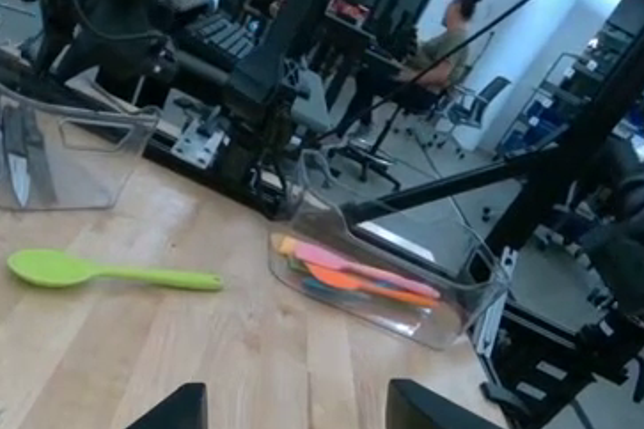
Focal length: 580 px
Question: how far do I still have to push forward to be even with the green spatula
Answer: 13.0 inches

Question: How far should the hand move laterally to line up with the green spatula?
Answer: left by 6.3 inches

